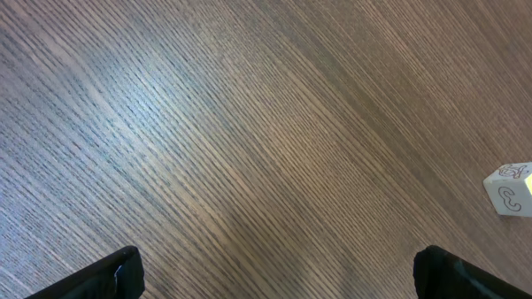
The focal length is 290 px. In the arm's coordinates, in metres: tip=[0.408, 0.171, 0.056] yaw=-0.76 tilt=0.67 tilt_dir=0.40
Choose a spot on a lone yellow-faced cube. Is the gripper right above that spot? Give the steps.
Lone yellow-faced cube: pixel (524, 188)
Where the gripper would land: (244, 236)
Offset right in the picture ≈ 0.187 m
Offset up in the picture ≈ 0.030 m
Picture right, in the arm's axes = (cos(yaw), sin(yaw)) = (cos(-0.76), sin(-0.76)) = (0.725, -0.689)
Picture up, in the arm's axes = (-sin(yaw), cos(yaw)) = (0.689, 0.725)
Move = offset right * picture right + offset up * picture up = 0.187 * (0.725, -0.689) + 0.030 * (0.689, 0.725) = (0.156, -0.107) m
Goal = tip + move = (0.408, 0.171) + (0.156, -0.107) = (0.564, 0.064) m
Length of the move = sqrt(0.156^2 + (-0.107)^2) = 0.189 m
Lined up (within 0.02 m)? 0.189 >= 0.02, so no
